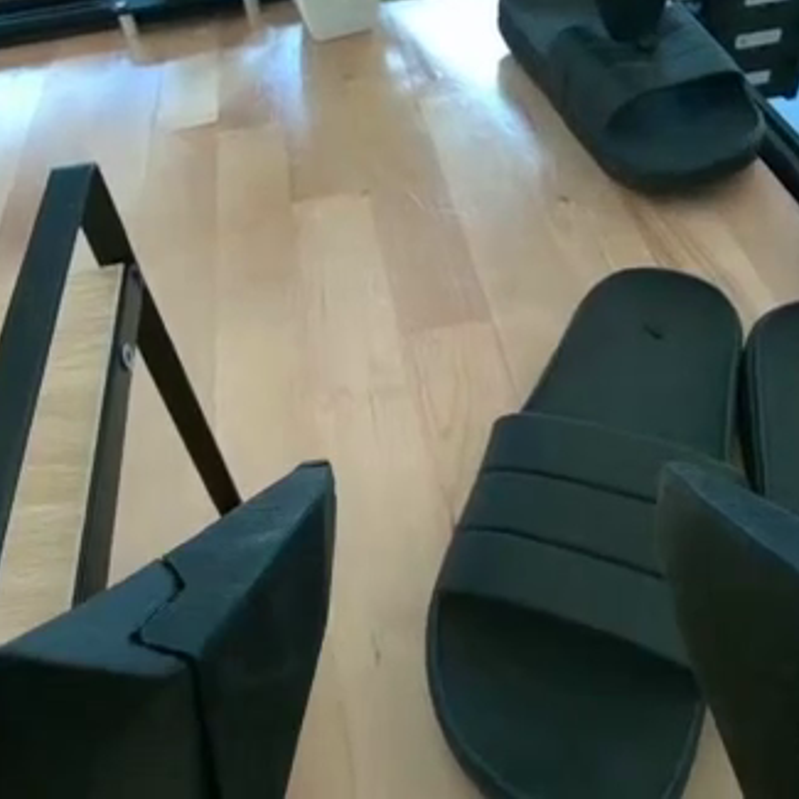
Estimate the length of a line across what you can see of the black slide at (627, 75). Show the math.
Physical size ≈ 10.2 cm
Edges: (568, 122), (696, 22)
Size in pixels = √((696 - 568)² + (122 - 22)²) = 162 px
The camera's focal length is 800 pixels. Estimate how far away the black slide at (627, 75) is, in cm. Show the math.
Depth = focal length · physical size / size in pixels = 800 · 10.2 / 162 = 50.4 cm
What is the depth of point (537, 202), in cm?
48.0
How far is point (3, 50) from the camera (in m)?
0.71
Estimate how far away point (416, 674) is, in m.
0.28
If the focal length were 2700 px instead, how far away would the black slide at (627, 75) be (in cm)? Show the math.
Depth = focal length · physical size / size in pixels = 2700 · 10.2 / 162 = 170.0 cm
